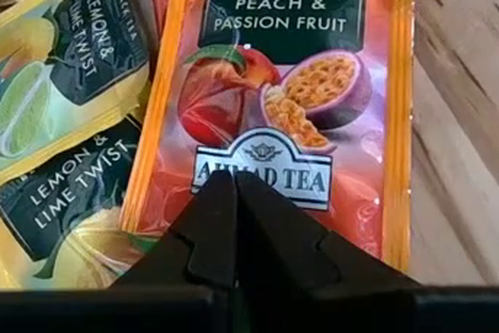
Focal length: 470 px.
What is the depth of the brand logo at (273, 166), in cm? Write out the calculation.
Physical size ≈ 2.8 cm
Opposite edges: (195, 155), (330, 174)
Size in pixels = √((330 - 195)² + (174 - 155)²) = 136 px
Depth = focal length · physical size / size in pixels = 470 · 2.8 / 136 = 9.7 cm
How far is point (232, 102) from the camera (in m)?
0.103
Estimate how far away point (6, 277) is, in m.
0.106
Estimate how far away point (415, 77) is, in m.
0.097
